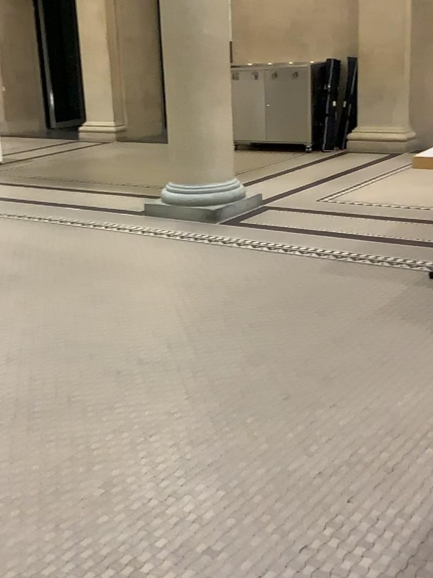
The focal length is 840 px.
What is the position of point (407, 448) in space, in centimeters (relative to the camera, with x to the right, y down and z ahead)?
(68, 57, 305)

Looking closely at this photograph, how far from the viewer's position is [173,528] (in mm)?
2634

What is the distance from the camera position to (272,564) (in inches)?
96.4

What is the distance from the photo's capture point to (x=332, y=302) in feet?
15.1

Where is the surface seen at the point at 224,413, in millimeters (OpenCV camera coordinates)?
(32, 496, 3392)

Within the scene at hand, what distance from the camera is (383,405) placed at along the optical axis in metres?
3.40

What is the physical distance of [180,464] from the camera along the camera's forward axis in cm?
301

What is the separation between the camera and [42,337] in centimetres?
426

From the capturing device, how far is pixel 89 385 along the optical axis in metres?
3.70

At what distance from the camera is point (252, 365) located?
384 centimetres

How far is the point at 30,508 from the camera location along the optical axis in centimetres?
277
